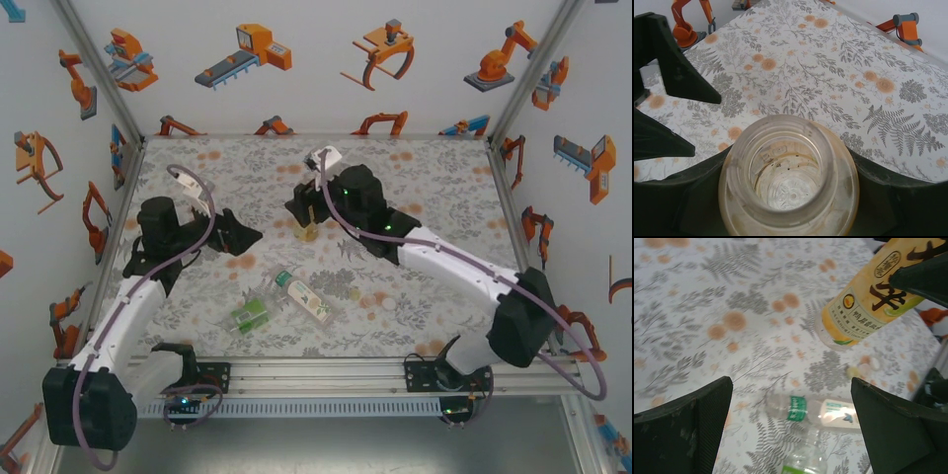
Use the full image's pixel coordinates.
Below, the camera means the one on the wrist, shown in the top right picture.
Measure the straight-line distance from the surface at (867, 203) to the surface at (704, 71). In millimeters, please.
Around 549 millimeters

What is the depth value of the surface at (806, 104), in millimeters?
Around 449 millimeters

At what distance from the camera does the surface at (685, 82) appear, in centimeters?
Around 25.2 centimeters

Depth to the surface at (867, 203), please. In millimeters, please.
Around 78 millimeters

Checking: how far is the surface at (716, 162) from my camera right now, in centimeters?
Around 9.5 centimeters

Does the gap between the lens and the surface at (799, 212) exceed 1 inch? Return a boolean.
True

